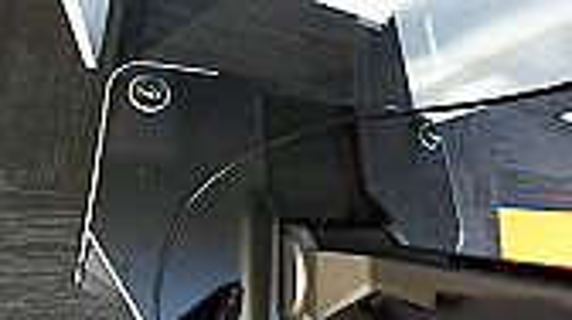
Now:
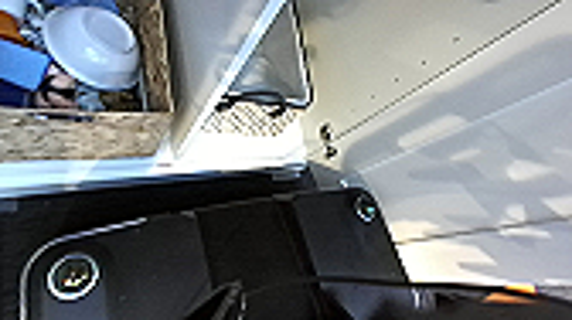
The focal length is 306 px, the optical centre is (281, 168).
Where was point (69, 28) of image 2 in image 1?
out of view
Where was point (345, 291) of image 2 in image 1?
[390, 201]
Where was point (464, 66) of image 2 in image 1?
out of view
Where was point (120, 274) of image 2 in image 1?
[188, 107]
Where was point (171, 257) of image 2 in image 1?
[234, 110]
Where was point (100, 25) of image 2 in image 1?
out of view
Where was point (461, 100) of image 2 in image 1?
out of view
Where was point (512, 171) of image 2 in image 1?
out of view
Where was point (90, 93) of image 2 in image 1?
out of view
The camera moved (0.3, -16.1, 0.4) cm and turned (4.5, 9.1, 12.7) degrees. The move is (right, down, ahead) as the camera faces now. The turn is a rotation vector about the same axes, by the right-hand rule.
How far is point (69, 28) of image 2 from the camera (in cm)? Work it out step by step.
In image 1: out of view, so can't triangulate
Depth ~ 53.7 cm
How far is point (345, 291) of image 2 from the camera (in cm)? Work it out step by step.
In image 1: (390, 201)
Lens distortion: small
Without the rotation = (390, 201) rotated by (-4.5, -9.1, -12.7) degrees = (346, 205)
Parallax in y = 205 - 291 = -86 px
Pixels from centre = 205 - 168 = 37 px
Depth = (focal length * move down - pixels from centre * move ahead) / parallax = (306 * (-16.1) - 37 * 0.4) / (-86) = (-4926.6 - 14.8) / (-86) = -4941.4 / (-86) = 57.5 cm
